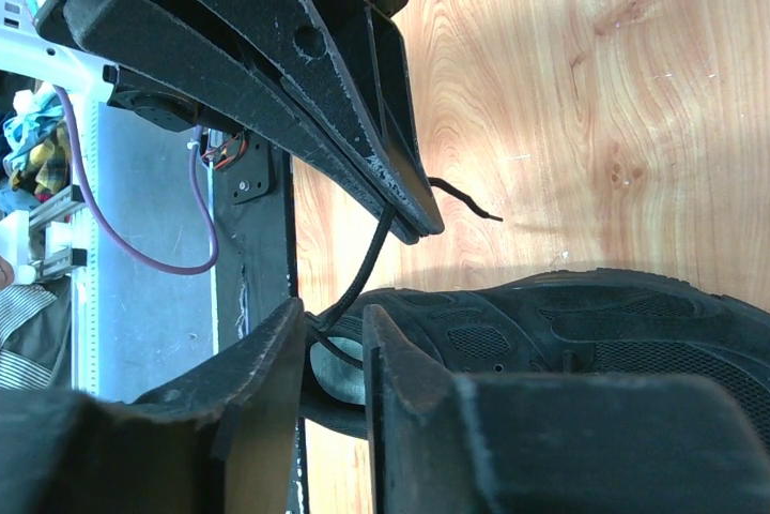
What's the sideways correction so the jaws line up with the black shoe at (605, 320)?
That's 4.8 inches right.
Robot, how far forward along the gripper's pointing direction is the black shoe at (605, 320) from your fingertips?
About 1.1 inches along the axis.
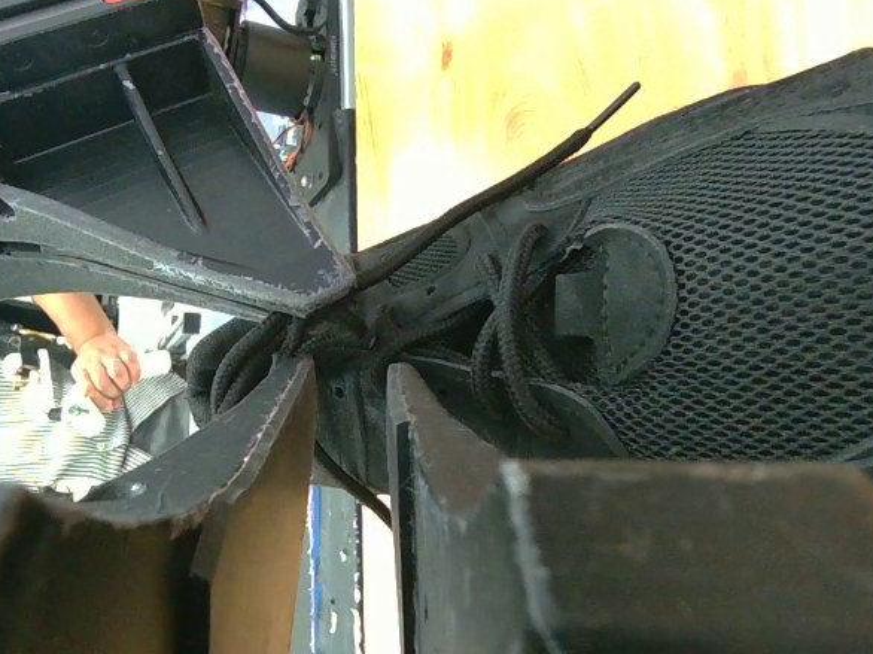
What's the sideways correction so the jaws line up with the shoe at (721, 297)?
That's 2.4 inches right.
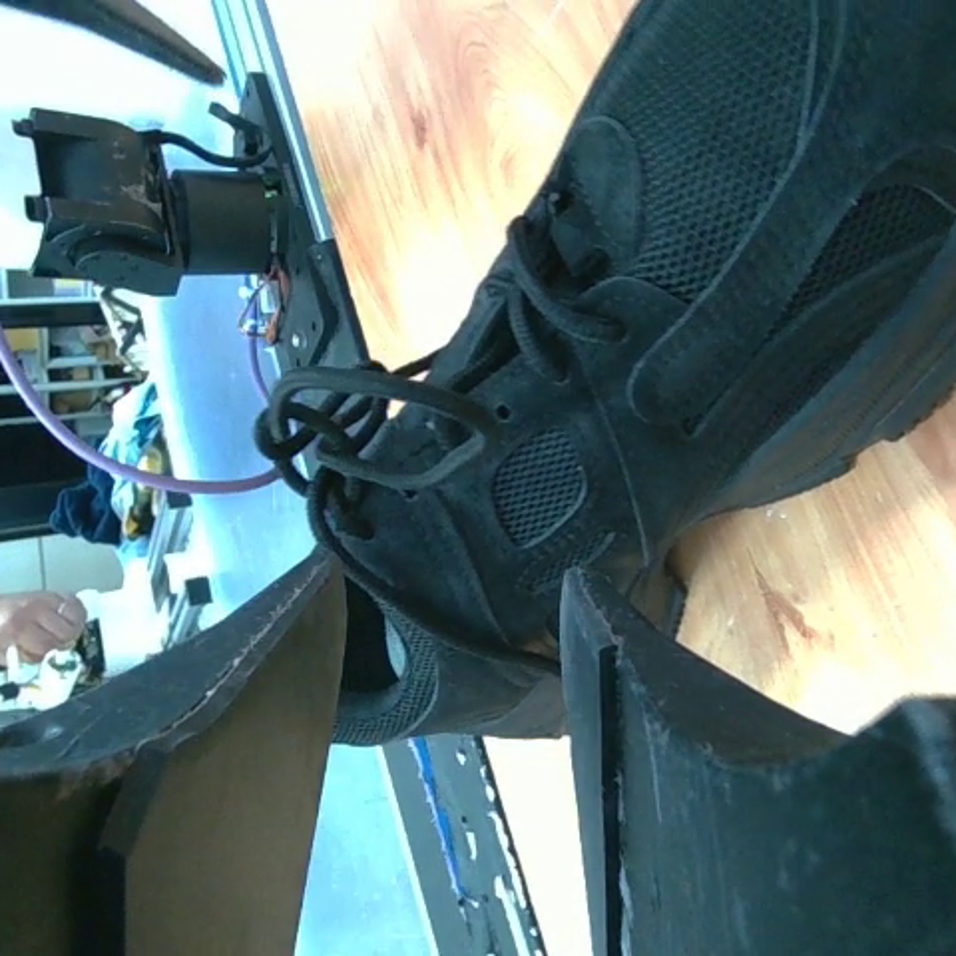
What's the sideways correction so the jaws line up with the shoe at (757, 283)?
That's 2.1 inches right.
